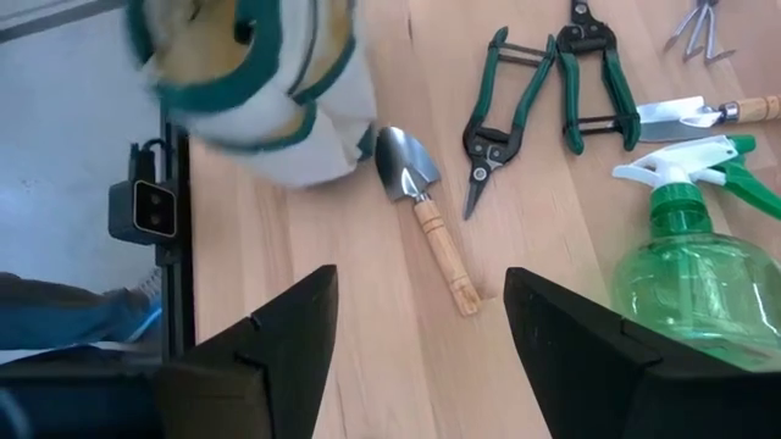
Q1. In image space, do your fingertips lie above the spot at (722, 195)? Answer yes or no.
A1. No

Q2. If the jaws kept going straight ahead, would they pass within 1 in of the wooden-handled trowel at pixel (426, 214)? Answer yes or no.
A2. No

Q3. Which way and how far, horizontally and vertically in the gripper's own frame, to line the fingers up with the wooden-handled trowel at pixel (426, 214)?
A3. Right: 0.8 in and down: 2.1 in

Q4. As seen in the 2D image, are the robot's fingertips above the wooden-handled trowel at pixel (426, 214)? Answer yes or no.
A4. No

